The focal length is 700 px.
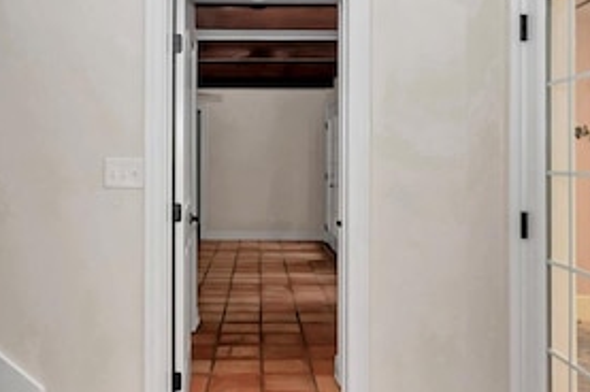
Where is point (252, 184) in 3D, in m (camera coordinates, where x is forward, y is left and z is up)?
(9.94, 0.61, 0.18)

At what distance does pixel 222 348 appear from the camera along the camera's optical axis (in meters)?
4.26

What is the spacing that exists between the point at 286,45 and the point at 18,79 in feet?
14.4

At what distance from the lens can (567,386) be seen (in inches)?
93.6

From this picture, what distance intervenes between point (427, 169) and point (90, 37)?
4.61 feet

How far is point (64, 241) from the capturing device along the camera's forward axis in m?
2.74

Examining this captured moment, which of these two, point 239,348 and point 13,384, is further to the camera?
point 239,348

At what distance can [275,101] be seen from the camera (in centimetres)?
990

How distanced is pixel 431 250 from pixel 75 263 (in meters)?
1.39

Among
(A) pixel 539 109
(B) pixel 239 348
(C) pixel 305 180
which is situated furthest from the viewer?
(C) pixel 305 180

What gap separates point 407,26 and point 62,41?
1.34 metres

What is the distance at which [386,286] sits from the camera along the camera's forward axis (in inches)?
110

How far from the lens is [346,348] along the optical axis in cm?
283

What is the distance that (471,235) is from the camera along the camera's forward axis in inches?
110

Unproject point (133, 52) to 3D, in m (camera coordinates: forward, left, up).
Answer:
(2.67, 0.63, 0.56)

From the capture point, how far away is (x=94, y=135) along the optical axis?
2702mm

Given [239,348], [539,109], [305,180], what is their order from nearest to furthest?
[539,109] → [239,348] → [305,180]

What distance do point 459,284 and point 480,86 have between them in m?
0.78

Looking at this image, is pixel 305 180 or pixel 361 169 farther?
pixel 305 180

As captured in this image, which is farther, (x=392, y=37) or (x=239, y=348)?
(x=239, y=348)

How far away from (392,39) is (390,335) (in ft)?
3.78

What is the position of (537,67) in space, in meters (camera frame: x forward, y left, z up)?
(2.51, -0.86, 0.46)

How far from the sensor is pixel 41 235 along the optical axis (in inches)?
107
